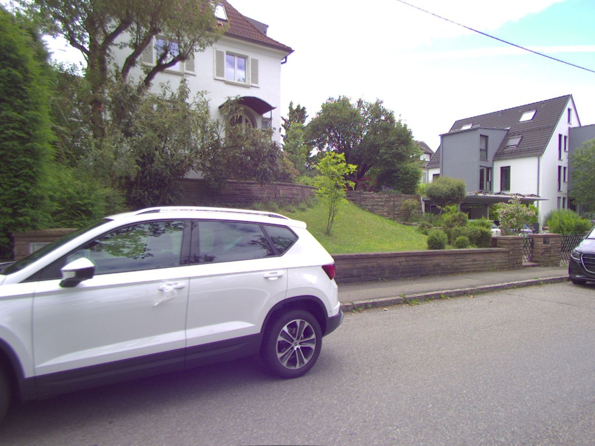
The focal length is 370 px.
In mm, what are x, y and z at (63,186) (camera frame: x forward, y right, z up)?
(6466, -4240, 628)

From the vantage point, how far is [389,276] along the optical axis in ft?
29.2

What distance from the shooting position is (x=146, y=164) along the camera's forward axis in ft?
32.2

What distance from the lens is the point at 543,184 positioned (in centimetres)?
3461

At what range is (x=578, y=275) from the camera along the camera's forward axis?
9.88 m

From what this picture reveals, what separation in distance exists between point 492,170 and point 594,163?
25.4ft

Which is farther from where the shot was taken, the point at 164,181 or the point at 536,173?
the point at 536,173

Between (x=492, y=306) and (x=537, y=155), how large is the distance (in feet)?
110

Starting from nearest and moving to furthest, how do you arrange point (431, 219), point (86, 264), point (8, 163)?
1. point (86, 264)
2. point (8, 163)
3. point (431, 219)

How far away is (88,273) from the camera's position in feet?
8.72

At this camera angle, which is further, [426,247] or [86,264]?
[426,247]

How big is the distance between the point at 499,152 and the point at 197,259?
4000cm

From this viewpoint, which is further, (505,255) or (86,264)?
(505,255)

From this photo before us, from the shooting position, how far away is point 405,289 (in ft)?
25.0

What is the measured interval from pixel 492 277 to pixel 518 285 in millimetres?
571

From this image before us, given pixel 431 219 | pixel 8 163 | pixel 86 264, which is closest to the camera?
pixel 86 264

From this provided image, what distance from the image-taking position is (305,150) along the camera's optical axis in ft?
125

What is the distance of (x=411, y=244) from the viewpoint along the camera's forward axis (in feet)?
36.7

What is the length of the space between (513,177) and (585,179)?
5730 mm

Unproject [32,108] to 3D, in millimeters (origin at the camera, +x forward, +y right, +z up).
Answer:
(5324, -3956, 1640)

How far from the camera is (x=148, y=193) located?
9.90m

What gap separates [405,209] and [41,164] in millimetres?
14117

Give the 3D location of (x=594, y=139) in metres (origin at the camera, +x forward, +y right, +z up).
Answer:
(33.89, 26.58, 7.19)
